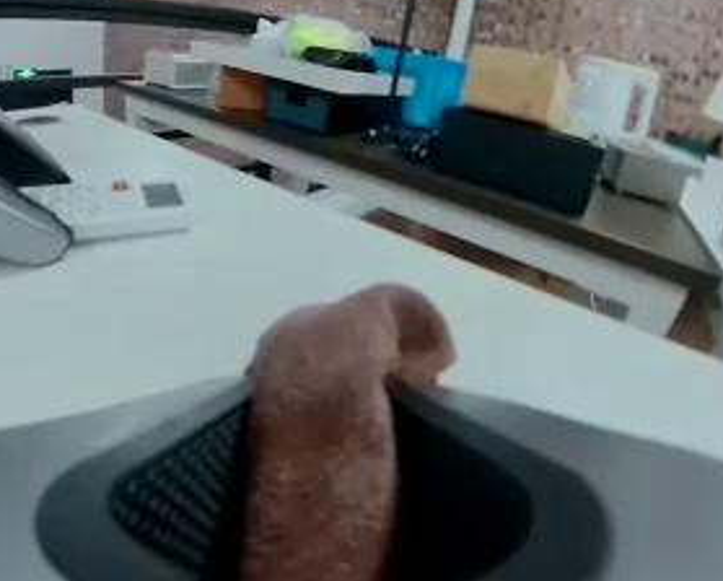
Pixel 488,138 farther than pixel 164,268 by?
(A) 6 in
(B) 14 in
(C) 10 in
(C) 10 in
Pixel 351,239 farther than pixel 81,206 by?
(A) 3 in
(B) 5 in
(A) 3 in
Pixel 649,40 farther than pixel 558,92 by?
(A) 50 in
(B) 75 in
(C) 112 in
(A) 50 in
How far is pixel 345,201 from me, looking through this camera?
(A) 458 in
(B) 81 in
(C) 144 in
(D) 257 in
(B) 81 in
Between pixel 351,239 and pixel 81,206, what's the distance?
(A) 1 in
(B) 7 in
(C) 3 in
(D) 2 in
(B) 7 in
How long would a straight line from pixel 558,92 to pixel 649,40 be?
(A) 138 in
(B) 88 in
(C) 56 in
(B) 88 in
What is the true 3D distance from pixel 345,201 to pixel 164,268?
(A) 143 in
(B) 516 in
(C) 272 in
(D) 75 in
(D) 75 in
